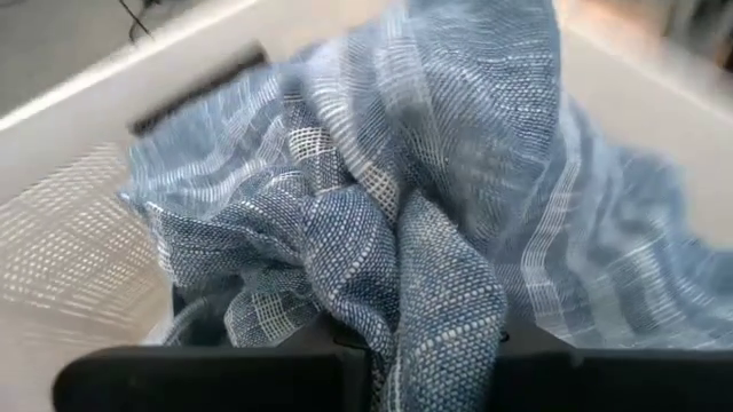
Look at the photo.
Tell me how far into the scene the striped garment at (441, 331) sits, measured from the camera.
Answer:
The striped garment at (441, 331) sits about 0.061 m away.
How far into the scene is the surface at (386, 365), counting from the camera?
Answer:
0.065 m from the camera.
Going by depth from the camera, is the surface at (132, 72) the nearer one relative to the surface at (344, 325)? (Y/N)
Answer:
N.
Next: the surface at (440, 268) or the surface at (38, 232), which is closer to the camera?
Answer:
The surface at (440, 268).
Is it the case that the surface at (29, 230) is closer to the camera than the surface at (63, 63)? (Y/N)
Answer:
Y.
